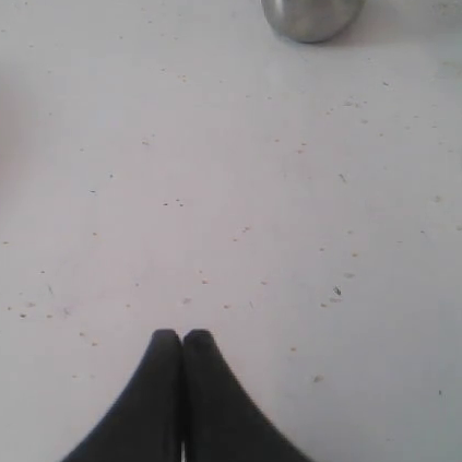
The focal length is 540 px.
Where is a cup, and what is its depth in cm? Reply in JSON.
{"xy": [312, 10], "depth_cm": 33.2}
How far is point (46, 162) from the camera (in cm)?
30.2
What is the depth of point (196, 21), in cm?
39.6
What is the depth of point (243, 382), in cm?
20.1
